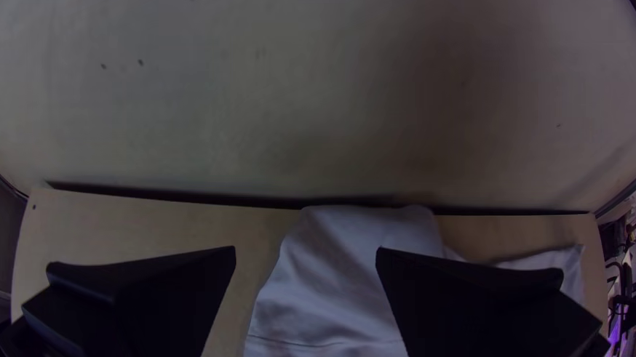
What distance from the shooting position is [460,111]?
0.151 metres

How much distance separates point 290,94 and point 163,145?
0.357 ft

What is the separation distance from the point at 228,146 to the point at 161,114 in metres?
0.056

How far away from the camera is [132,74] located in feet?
0.358

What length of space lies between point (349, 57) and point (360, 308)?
0.191 m

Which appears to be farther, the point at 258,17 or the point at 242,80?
the point at 242,80

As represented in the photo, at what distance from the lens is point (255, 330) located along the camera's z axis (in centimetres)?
16.9

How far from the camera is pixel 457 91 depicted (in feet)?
0.448

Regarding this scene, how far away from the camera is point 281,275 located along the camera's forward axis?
19.7 centimetres

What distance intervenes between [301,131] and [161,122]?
9.9 centimetres

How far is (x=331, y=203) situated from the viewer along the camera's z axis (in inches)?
10.14

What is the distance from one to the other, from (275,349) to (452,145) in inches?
8.53

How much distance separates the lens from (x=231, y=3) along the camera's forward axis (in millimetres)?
88

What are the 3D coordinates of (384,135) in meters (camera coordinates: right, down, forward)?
(0.047, -0.031, 0.174)

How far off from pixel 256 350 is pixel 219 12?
0.735 ft

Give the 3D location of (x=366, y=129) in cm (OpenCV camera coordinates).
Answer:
(3.3, -3.4, 16.8)

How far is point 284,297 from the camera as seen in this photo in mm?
188

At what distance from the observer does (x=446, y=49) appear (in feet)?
0.367

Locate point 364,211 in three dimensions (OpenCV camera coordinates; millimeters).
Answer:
(45, 31, 240)

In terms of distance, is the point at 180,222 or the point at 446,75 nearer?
the point at 446,75

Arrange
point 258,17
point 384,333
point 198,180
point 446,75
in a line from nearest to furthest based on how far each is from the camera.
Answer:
point 258,17 < point 446,75 < point 384,333 < point 198,180

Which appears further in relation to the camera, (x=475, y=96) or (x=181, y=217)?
(x=181, y=217)

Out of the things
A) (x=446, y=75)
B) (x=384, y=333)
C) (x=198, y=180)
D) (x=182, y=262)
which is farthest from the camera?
(x=198, y=180)
